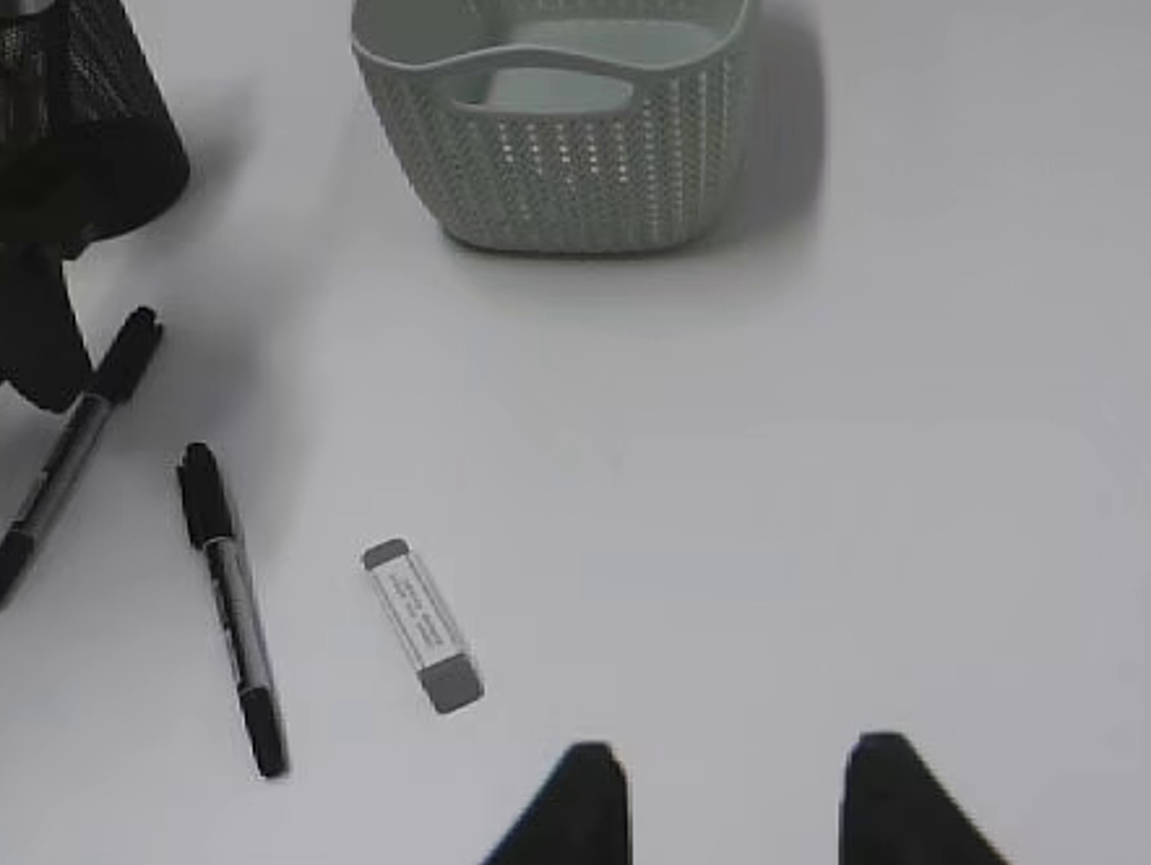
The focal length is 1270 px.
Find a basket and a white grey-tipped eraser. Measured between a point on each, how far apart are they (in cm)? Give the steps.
Basket: pixel (553, 121), depth ≈ 45.6 cm
White grey-tipped eraser: pixel (425, 629), depth ≈ 39.2 cm
Gap across the image ≈ 18.0 cm
Depth gap = 45.6 − 39.2 = 6.4 cm
Total distance = √(gap across the image² + depth gap²) = √(18.0² + 6.4²) = 19.1 cm
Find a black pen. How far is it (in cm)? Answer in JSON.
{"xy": [212, 524], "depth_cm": 42.3}
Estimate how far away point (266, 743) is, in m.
0.374
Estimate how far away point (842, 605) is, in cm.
40.5
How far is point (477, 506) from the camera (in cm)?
43.5
